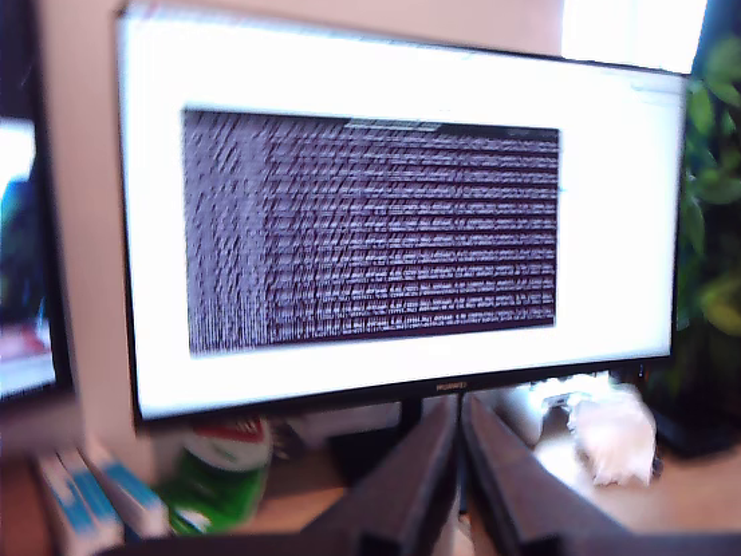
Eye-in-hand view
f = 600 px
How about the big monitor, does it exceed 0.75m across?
no
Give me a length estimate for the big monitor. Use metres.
That's around 0.539m.
